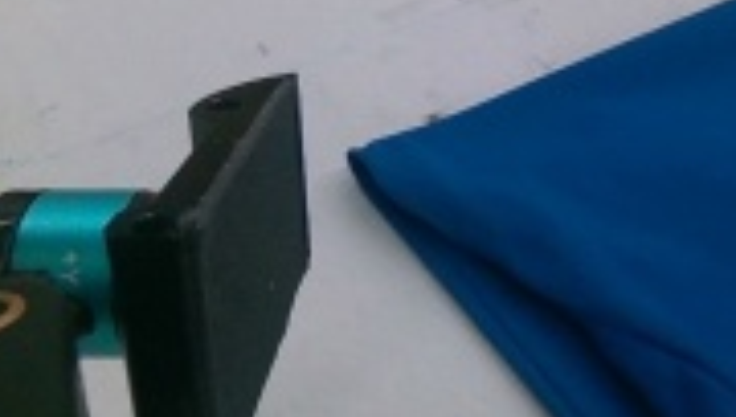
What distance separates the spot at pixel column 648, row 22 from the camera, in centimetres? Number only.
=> 27.2
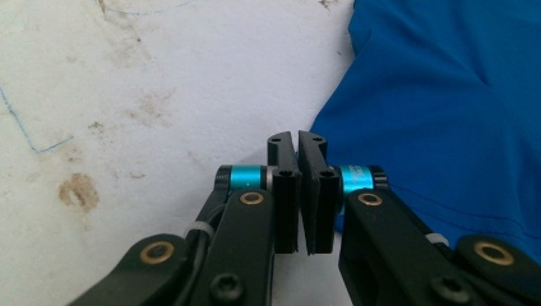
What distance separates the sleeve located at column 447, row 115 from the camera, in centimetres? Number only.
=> 12.9
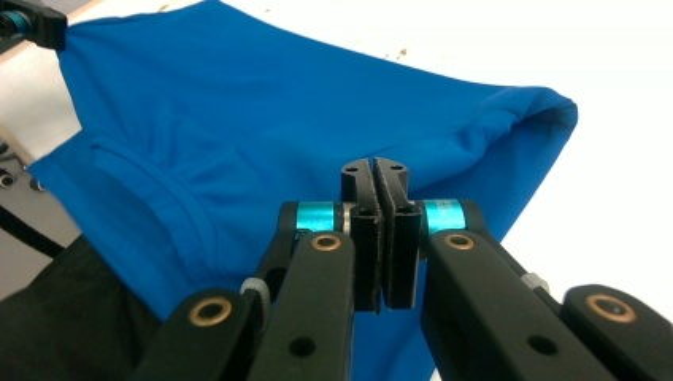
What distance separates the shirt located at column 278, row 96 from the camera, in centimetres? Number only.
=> 27.1
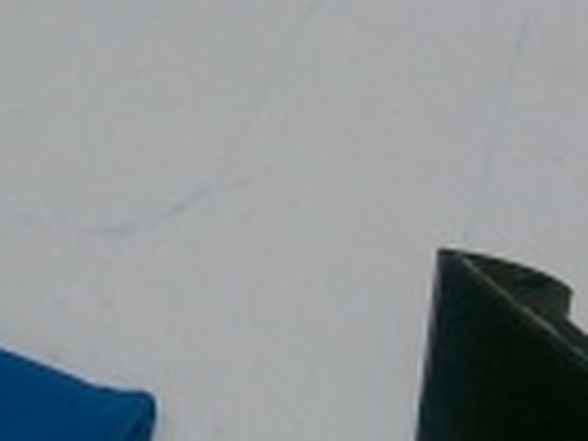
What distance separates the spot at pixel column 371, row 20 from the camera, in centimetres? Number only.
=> 35.9
